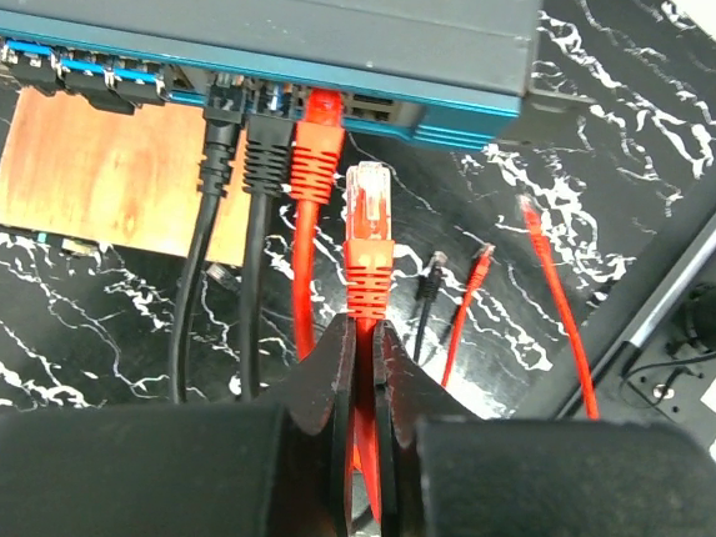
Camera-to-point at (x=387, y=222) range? 0.137 m
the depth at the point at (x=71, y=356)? 0.407 m
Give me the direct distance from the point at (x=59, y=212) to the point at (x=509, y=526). 0.458 m
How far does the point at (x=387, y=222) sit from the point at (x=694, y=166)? 0.472 m
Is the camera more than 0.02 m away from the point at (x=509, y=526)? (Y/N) Y
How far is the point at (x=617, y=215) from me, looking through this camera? 0.456 m
